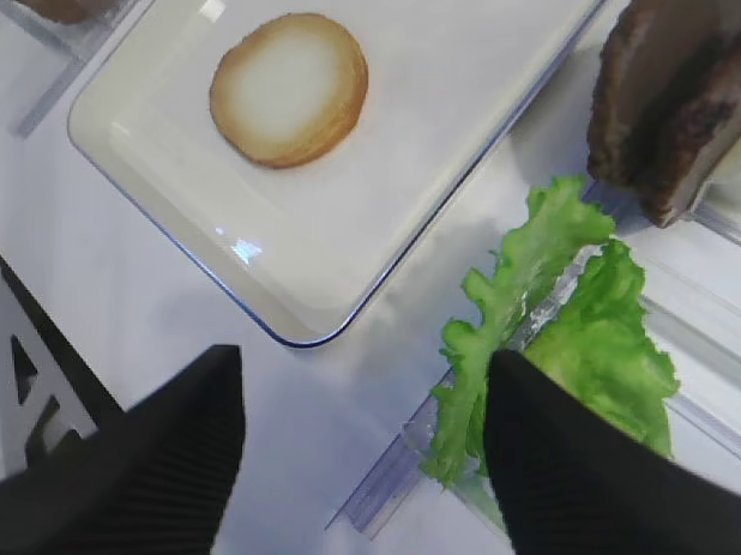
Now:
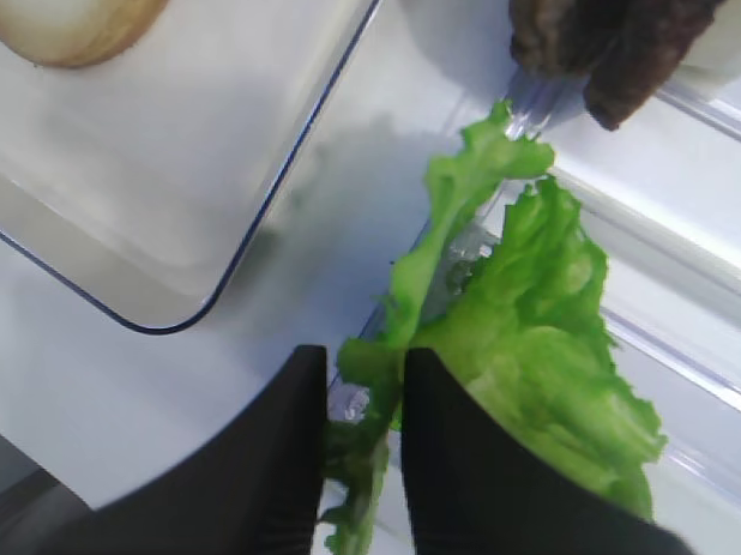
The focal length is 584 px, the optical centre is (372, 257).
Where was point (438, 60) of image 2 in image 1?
[534, 184]
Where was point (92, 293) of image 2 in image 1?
[256, 316]
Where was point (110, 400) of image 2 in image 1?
hidden
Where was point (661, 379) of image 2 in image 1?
[705, 445]
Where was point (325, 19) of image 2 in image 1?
[456, 151]
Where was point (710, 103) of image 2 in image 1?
[740, 228]
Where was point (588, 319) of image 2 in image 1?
[628, 308]
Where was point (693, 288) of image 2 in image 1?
[732, 370]
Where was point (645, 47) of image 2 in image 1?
[672, 152]
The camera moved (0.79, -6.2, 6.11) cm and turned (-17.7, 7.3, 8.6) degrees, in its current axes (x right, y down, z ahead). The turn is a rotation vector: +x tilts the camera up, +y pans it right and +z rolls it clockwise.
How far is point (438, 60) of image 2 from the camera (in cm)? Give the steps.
Match in image 1: (534, 184)
Lens distortion: small
Without the rotation = (534, 184) rotated by (17.7, -7.3, -8.6) degrees = (440, -28)
Shift in y = -28 - 60 = -88 px
Pixels from centre = -28 - 257 = -285 px
Depth = (focal length · move down - pixels from centre · move ahead) / shift = (584 · (-6.2) - (-285) · 6.11) / (-88) = (-3620.8 - (-1741.35)) / (-88) = -1879.45 / (-88) = 21.4 cm
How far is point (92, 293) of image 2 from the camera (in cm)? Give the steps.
Match in image 1: (256, 316)
Lens distortion: small
Without the rotation = (256, 316) rotated by (17.7, -7.3, -8.6) degrees = (171, 157)
Shift in y = 157 - 293 = -136 px
Pixels from centre = 157 - 257 = -100 px
Depth = (focal length · move down - pixels from centre · move ahead) / shift = (584 · (-6.2) - (-100) · 6.11) / (-136) = (-3620.8 - (-611)) / (-136) = -3009.8 / (-136) = 22.1 cm
